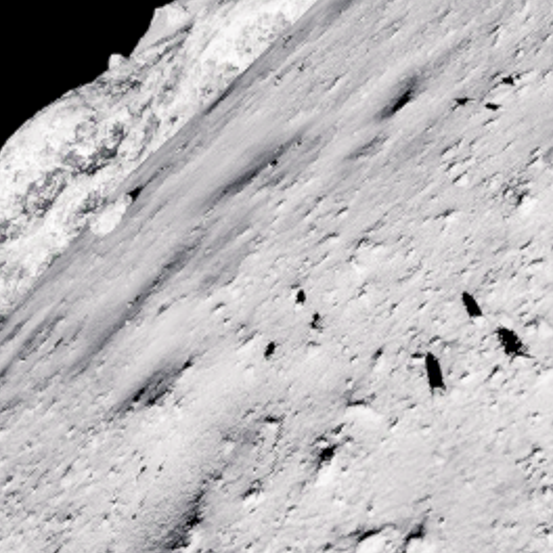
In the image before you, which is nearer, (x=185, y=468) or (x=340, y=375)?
(x=340, y=375)

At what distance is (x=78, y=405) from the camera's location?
15.2 ft

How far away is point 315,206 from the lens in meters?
4.16

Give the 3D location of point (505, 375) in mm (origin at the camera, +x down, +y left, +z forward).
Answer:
(308, -752, 2568)

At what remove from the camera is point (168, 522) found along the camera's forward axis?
10.7 ft

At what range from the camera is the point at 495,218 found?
9.91ft

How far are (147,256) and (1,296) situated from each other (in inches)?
192

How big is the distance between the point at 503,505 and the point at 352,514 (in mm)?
548

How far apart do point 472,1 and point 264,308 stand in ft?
8.38

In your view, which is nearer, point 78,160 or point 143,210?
point 143,210

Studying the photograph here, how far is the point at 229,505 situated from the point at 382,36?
12.2 ft

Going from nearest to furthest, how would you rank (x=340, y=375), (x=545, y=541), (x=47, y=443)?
1. (x=545, y=541)
2. (x=340, y=375)
3. (x=47, y=443)

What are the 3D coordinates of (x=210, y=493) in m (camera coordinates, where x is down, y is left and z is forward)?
(0.94, 0.33, 3.19)

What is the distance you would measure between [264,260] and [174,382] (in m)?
0.89

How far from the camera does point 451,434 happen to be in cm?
258

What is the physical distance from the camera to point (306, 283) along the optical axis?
144 inches

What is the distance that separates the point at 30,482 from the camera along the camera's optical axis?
4.36 metres

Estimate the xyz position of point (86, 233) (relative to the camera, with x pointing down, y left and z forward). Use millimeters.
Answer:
(-577, 2510, 8548)

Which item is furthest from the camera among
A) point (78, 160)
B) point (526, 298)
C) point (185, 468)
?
point (78, 160)

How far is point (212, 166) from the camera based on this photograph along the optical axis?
19.8ft

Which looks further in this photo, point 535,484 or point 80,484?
point 80,484

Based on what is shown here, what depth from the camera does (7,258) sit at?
1004 cm

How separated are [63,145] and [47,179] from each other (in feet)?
2.07
